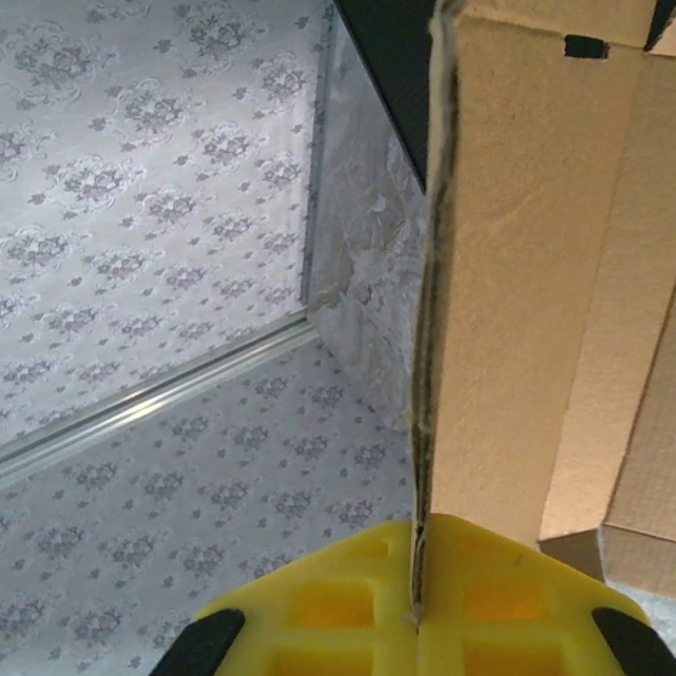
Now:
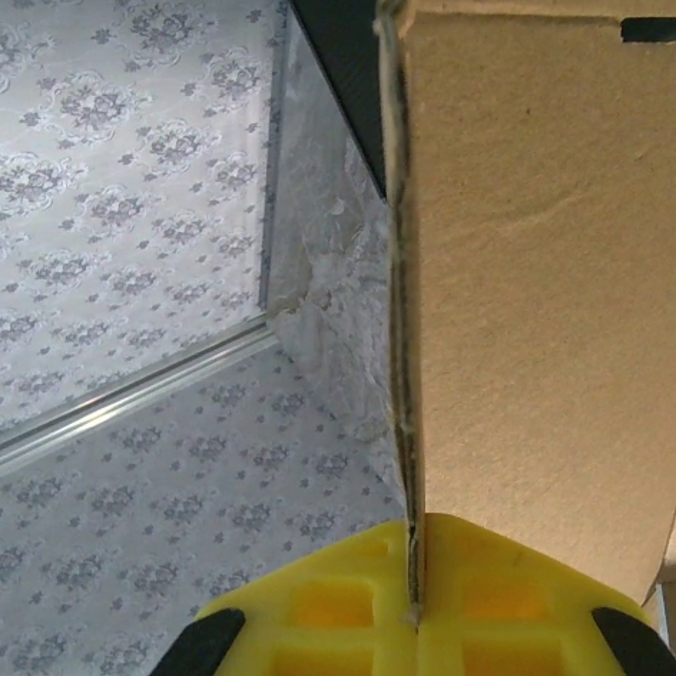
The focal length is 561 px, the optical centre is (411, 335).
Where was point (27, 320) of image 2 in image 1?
[89, 312]
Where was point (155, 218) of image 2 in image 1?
[206, 216]
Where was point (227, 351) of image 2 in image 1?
[270, 344]
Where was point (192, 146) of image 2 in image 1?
[242, 147]
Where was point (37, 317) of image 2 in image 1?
[98, 309]
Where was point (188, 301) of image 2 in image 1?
[234, 296]
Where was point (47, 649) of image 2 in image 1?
[105, 621]
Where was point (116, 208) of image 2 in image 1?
[171, 206]
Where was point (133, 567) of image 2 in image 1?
[183, 548]
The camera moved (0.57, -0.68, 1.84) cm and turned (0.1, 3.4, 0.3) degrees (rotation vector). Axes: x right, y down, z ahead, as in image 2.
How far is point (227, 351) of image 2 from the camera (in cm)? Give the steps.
Same point in image 1: (270, 344)
Lens distortion: small
With the camera's turn undone = (270, 344) rotated by (-0.1, -3.4, -0.3) degrees = (234, 346)
Parallax in x = 234 − 227 = 7 px, too small to triangulate
Depth by eye ≈ 84.5 cm
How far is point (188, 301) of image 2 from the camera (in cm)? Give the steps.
Same point in image 1: (234, 296)
Lens distortion: small
With the camera's turn undone = (234, 296) rotated by (-0.1, -3.4, -0.3) degrees = (196, 297)
Parallax in x = 196 − 188 = 8 px, too small to triangulate
Depth by eye ≈ 73.4 cm
